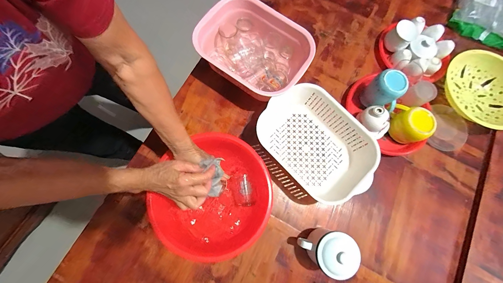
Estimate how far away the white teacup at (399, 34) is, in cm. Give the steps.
Opposite edges: (386, 49), (414, 23)
Actual span ≈ 11.9 cm
Apparent span = sqrt((414 - 386)^2 + (49 - 23)^2) = 38 px
Focal length ≈ 210 px
Depth = focal length * actual span / apparent span = 210 * 11.9 / 38 = 65.8 cm
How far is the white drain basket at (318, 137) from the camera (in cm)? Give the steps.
Opposite edges: (273, 97), (366, 190)
Actual span ≈ 35.2 cm
Apparent span = sqrt((366 - 273)^2 + (190 - 97)^2) = 132 px
Depth = focal length * actual span / apparent span = 210 * 35.2 / 132 = 56.0 cm
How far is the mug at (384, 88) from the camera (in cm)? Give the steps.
Opposite edges: (394, 69), (366, 107)
Actual span ≈ 13.4 cm
Apparent span = sqrt((394 - 366)^2 + (107 - 69)^2) = 47 px
Depth = focal length * actual span / apparent span = 210 * 13.4 / 47 = 59.9 cm
